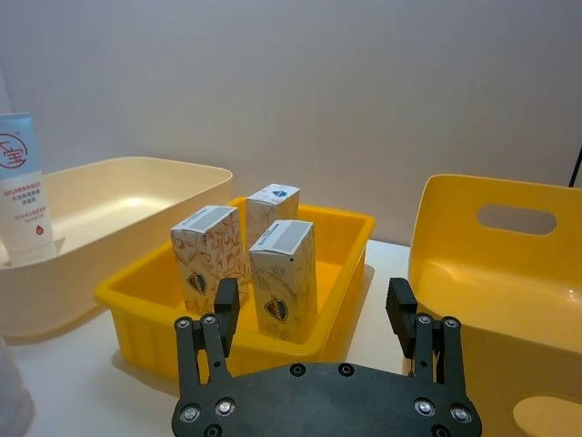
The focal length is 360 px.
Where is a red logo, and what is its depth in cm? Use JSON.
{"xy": [13, 149], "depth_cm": 39.0}
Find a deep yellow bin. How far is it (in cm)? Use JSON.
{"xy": [152, 334], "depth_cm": 25.9}
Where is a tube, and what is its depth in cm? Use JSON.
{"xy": [25, 218], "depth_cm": 40.1}
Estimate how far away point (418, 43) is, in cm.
41.4
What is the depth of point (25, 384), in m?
0.27
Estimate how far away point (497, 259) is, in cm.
42.1
